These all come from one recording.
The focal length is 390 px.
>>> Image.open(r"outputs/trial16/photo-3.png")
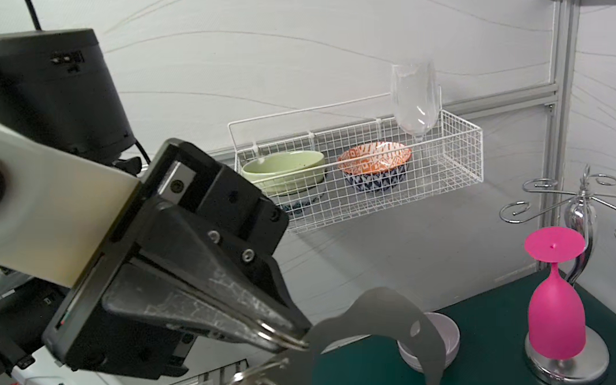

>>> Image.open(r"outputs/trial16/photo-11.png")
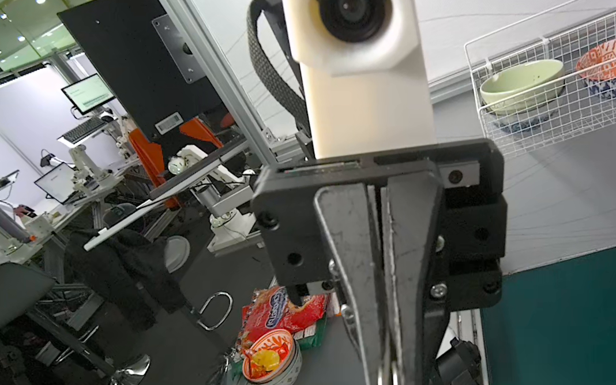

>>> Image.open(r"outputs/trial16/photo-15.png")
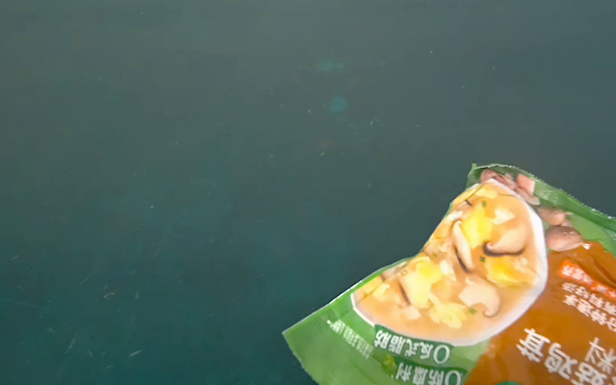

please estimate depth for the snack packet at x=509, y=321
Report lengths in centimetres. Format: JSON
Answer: {"result_cm": 14.1}
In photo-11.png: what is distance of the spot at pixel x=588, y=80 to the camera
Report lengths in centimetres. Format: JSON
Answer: {"result_cm": 47.8}
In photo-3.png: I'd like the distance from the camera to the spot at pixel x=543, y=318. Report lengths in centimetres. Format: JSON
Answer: {"result_cm": 51.4}
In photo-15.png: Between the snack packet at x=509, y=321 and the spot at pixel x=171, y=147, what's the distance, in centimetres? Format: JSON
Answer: {"result_cm": 23.5}
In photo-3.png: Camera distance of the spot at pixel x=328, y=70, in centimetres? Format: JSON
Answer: {"result_cm": 69.7}
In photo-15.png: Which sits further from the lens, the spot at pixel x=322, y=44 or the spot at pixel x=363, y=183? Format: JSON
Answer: {"result": "spot at pixel x=322, y=44"}
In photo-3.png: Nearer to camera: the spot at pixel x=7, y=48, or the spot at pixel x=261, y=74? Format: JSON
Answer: {"result": "spot at pixel x=7, y=48"}
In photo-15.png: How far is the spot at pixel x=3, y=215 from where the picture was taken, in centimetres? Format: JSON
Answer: {"result_cm": 27.4}
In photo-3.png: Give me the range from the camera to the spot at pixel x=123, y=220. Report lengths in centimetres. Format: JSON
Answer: {"result_cm": 19.1}
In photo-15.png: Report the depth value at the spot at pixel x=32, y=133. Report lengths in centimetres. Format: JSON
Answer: {"result_cm": 32.0}
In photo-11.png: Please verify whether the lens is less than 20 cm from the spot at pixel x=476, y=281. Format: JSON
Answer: {"result": true}
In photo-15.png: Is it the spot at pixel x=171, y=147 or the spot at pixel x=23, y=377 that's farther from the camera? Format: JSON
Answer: {"result": "spot at pixel x=171, y=147"}
